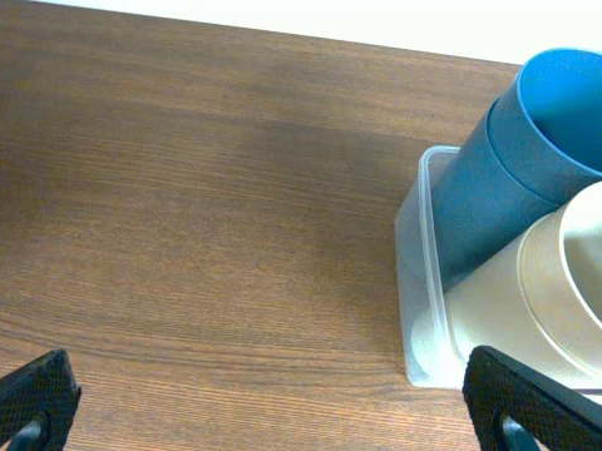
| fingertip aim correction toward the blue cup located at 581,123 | right: 20.1 cm and up: 1.7 cm |
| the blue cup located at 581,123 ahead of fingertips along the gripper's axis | 19.6 cm |
